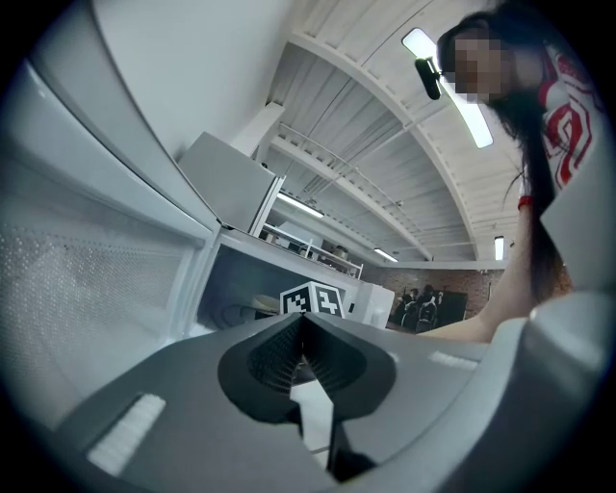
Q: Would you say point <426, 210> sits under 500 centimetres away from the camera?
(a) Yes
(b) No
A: (a)
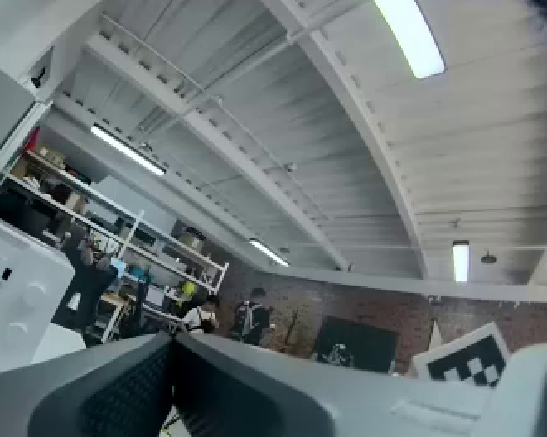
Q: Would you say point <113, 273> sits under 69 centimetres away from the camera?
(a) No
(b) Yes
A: (a)
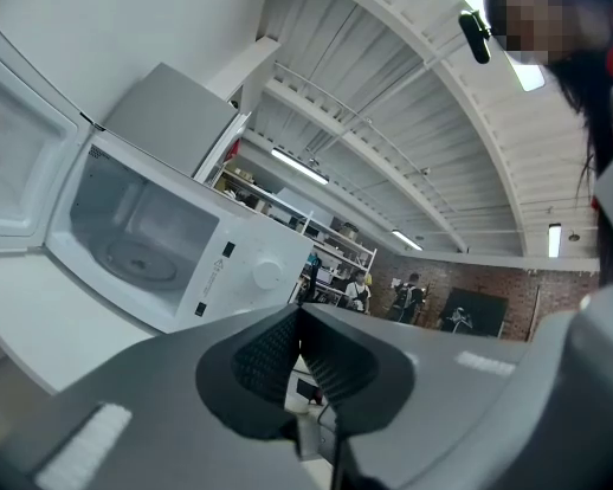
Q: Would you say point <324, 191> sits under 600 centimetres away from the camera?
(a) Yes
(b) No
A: (a)
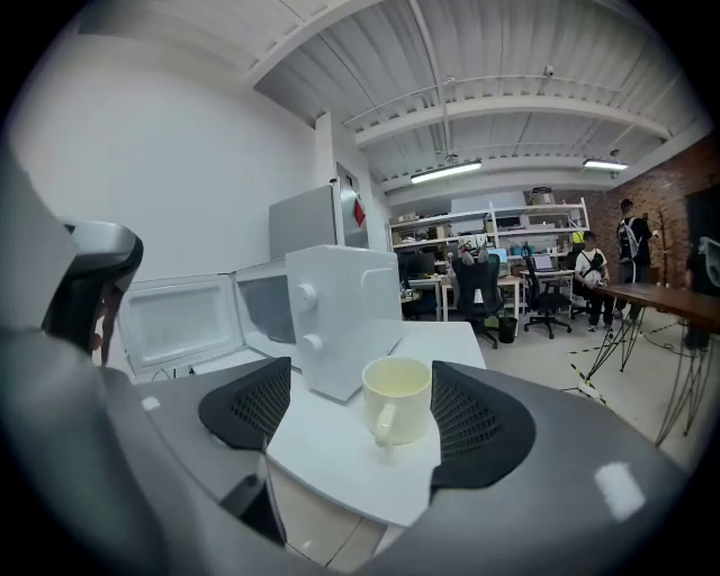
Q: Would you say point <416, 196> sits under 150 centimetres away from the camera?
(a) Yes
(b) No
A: (b)
